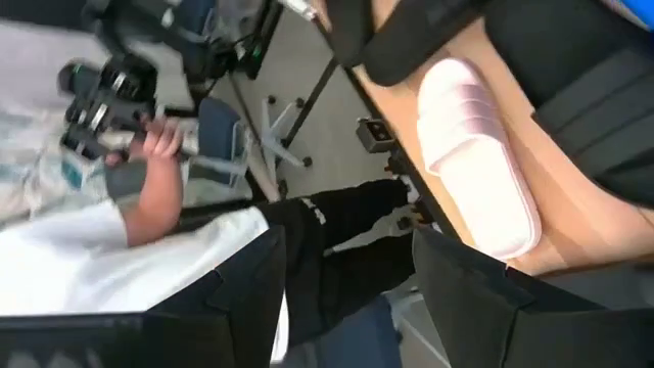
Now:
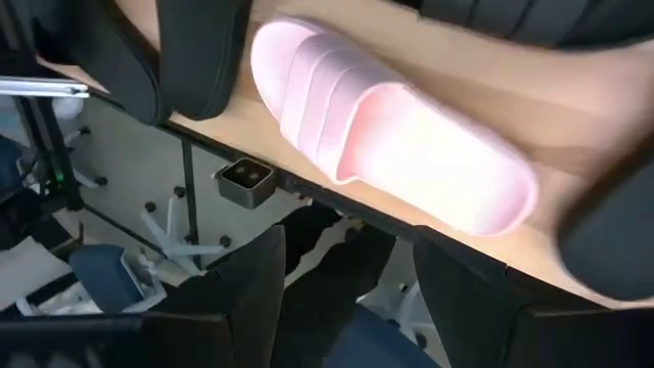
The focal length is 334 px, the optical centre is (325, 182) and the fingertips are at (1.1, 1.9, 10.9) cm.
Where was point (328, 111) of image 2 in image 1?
[450, 131]
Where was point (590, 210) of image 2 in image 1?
[552, 275]
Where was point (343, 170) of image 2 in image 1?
[435, 166]
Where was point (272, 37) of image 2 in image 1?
[450, 69]
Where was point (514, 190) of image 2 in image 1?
[519, 241]
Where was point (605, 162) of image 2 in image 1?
[583, 260]
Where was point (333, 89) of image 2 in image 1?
[461, 121]
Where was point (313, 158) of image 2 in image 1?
[423, 149]
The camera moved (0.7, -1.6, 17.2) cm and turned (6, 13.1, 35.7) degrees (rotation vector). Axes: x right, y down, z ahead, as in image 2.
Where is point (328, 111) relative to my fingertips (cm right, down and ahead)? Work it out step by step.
Same point in image 1: (450, 131)
Lens distortion: small, but the parallax is too slight for a reliable depth
Depth by eye ≈ 23.6 cm
Right of the camera = (x − centre x) × depth / focal length = (328 − 325) × 23.6 / 334 = 0.2 cm
Down from the camera = (y − centre y) × depth / focal length = (111 − 182) × 23.6 / 334 = -5.0 cm
From the fingertips = (right, down, depth) − fingertips = (0.2, -5.0, 23.6) − (1.1, 1.9, 10.9) = (-0.9, -6.9, 12.7) cm
Is that point where the fingertips would close? no
